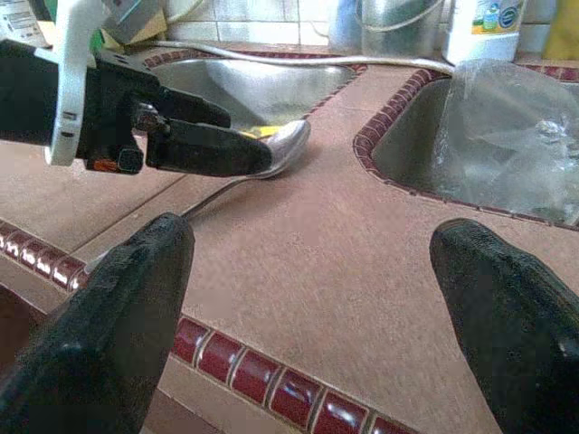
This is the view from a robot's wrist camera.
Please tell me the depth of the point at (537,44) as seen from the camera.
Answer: Seen from the camera, the point at (537,44) lies at a depth of 48.2 cm.
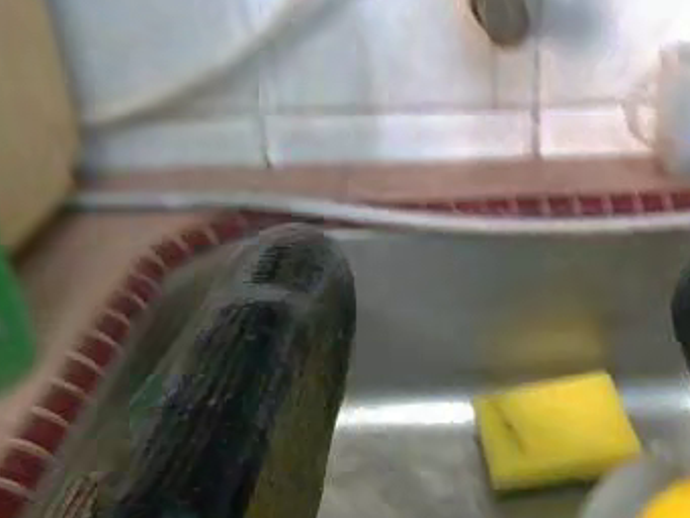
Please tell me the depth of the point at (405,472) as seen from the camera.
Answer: Seen from the camera, the point at (405,472) lies at a depth of 52.1 cm.
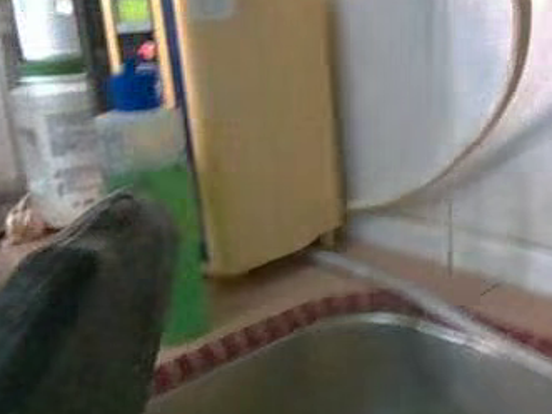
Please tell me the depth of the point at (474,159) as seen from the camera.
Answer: Seen from the camera, the point at (474,159) lies at a depth of 54.6 cm.
